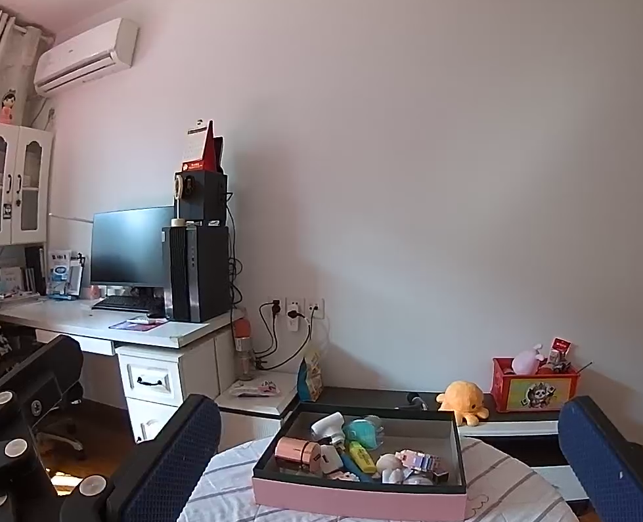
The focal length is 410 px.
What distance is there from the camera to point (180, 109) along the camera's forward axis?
6.198 feet

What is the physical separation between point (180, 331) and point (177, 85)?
1.295 metres

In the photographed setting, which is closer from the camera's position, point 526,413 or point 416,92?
point 526,413

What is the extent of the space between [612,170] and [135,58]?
2.551 m

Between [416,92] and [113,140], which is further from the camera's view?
[113,140]

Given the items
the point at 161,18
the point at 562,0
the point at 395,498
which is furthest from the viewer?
the point at 161,18

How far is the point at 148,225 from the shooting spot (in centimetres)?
175.7

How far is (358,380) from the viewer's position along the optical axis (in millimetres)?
1708

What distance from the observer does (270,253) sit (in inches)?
70.08

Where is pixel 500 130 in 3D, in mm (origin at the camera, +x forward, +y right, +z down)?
(1539, 738, -566)

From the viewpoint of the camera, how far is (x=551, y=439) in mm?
1191

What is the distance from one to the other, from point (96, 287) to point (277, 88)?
4.624ft

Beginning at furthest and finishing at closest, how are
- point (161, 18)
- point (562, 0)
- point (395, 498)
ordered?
point (161, 18), point (562, 0), point (395, 498)

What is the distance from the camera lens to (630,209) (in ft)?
4.591

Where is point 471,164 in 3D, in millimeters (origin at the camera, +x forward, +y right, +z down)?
(1572, 613, -410)

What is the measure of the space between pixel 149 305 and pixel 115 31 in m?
1.535

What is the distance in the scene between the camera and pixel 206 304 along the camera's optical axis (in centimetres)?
156.2

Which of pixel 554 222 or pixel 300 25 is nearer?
pixel 554 222

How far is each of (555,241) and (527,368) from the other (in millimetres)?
555

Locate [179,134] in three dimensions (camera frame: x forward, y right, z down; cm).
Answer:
(189.0, -72.8, -63.1)

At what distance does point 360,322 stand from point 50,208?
206.6 cm

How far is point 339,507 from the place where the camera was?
1.492 ft

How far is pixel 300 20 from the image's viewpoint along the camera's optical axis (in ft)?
5.682
